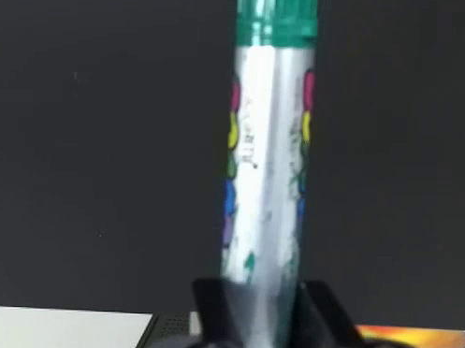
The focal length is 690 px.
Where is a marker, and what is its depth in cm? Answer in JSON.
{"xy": [272, 123], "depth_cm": 15.6}
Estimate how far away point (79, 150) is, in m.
0.463
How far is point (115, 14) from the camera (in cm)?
39.2
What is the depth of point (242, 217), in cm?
16.3
